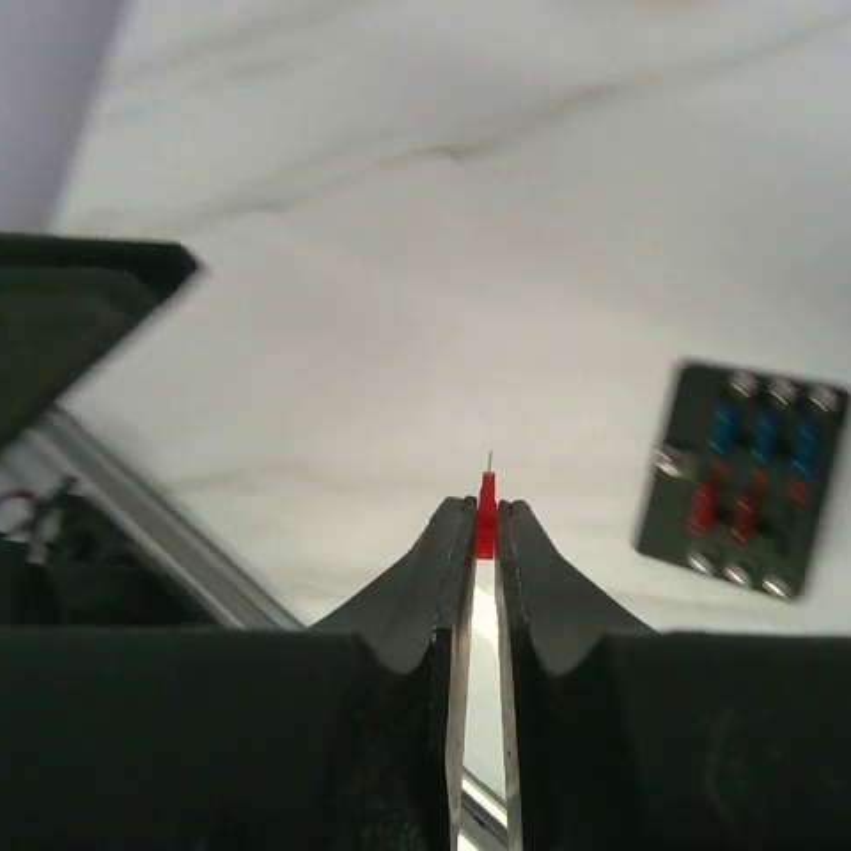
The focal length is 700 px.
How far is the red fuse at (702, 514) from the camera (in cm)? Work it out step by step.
Actual size ≈ 2.2 cm
Opposite edges: (698, 534), (709, 482)
Size in the image = √((709 - 698)² + (534 - 482)²) = 53 px
Distance = focal length × actual size / size in the image = 700 × 2.2 / 53 = 29.1 cm
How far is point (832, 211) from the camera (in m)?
0.275
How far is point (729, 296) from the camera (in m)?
0.293
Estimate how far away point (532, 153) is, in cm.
34.8
